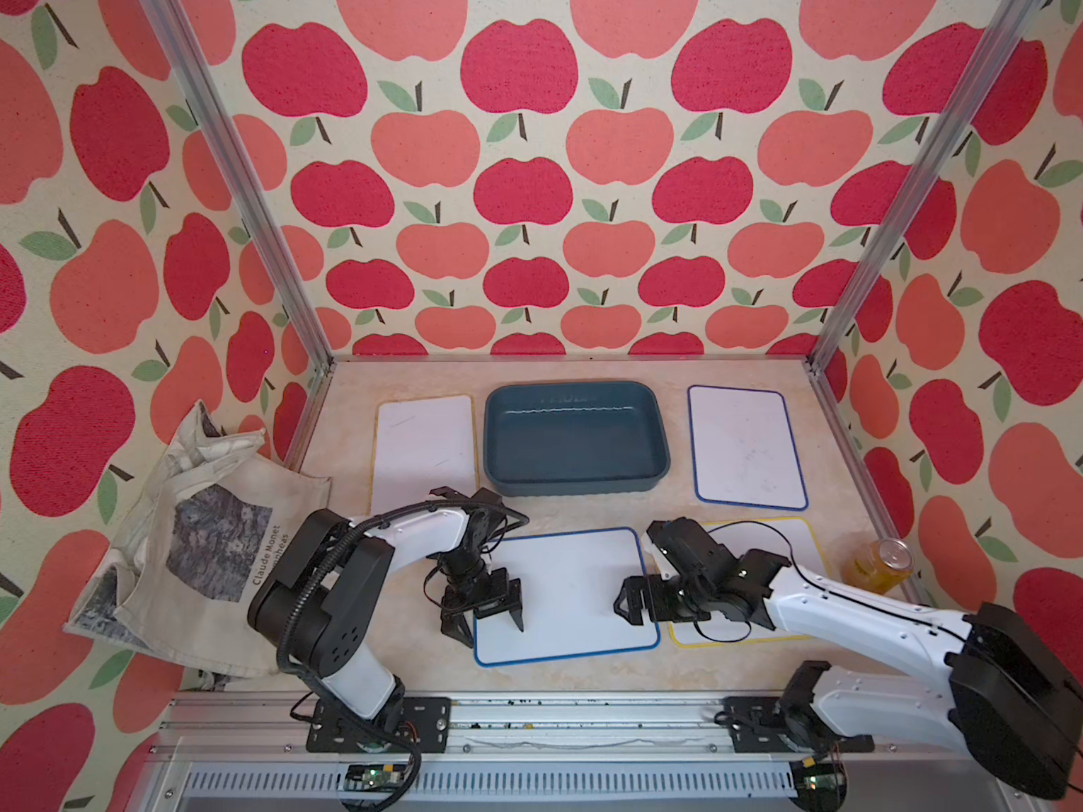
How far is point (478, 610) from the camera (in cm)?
76.1
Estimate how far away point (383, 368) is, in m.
1.22
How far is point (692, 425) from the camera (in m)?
1.11
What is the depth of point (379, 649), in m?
0.83
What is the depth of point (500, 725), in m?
0.77
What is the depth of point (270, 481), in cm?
94.1
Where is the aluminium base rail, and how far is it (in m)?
(192, 762), 0.729 m
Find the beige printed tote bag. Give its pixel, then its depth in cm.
(217, 521), 82.2 cm
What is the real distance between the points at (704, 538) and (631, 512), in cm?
31.0
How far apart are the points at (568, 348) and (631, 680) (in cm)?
73.3
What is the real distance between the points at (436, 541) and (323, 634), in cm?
18.0
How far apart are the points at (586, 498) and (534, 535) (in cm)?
12.3
